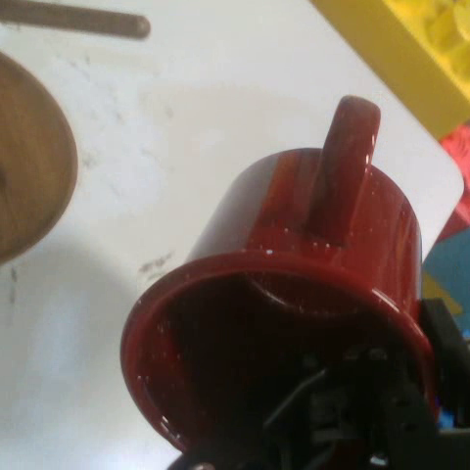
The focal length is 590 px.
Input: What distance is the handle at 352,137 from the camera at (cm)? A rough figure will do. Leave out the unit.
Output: 15
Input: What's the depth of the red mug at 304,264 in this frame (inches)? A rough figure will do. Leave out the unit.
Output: 5
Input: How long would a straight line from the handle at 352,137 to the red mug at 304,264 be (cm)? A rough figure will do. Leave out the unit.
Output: 4
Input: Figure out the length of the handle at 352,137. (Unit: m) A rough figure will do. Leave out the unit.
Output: 0.04
